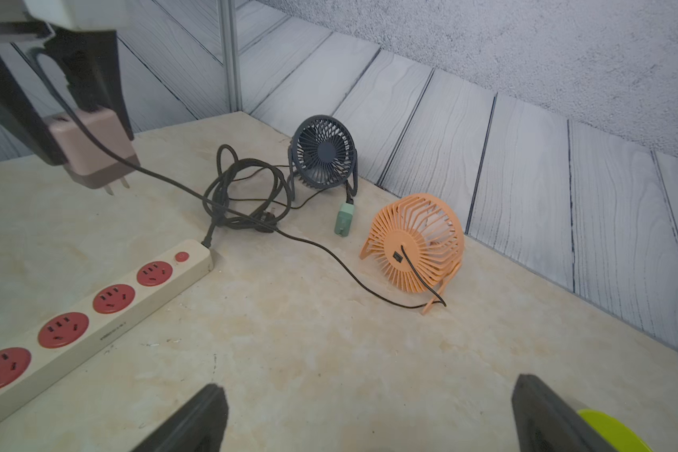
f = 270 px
1. Is it correct to say that the orange desk fan sits nearer to the camera than the pink plug adapter?
no
2. If you ran np.fliplr on the photo, which side would the cream power strip appear on, left or right?
right
3. Viewed from the camera, which direction does the pink plug adapter move if it trades places with the green plug: right or left?
right
4. If the orange desk fan is pushed straight away from the cream power strip, which way does the orange desk fan slide in the image, right or left?
right
5. Suppose a lens blur is added that grows stronger with distance from the camera. Which of the green plug or the pink plug adapter would be less blurred?
the pink plug adapter
6. If the arm slides the pink plug adapter to the left in the image, does that move it toward or away from the green plug?
away from
